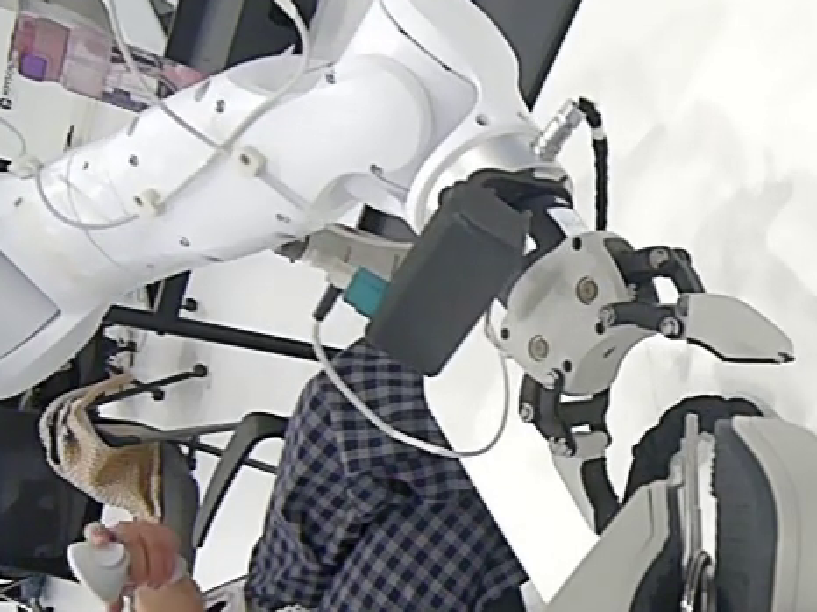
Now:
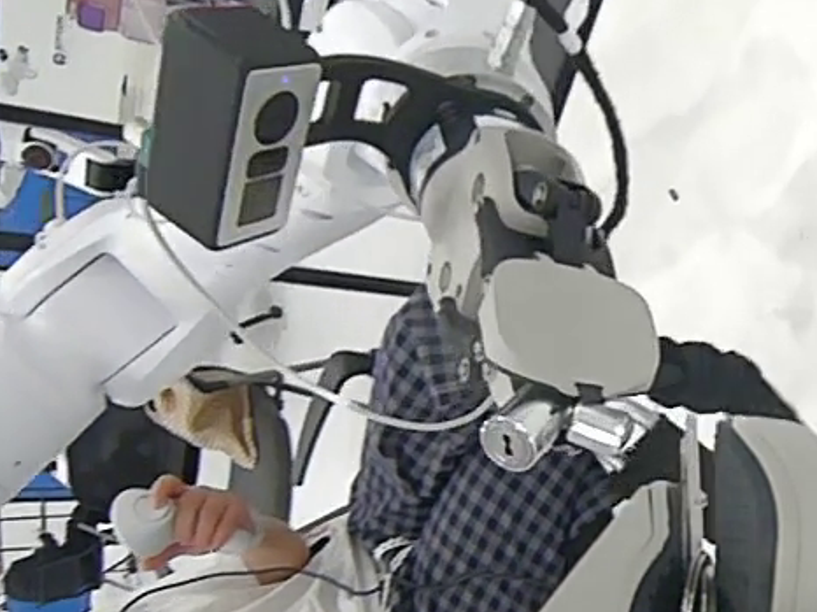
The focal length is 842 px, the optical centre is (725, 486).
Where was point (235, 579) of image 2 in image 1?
out of view
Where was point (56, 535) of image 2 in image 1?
out of view
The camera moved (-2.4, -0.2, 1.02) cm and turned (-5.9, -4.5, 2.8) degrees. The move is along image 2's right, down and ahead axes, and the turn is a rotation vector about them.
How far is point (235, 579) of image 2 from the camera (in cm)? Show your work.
In image 1: out of view, so can't triangulate
Estimated depth ~ 101.5 cm
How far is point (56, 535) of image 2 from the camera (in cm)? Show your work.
In image 1: out of view, so can't triangulate
Estimated depth ~ 438.2 cm
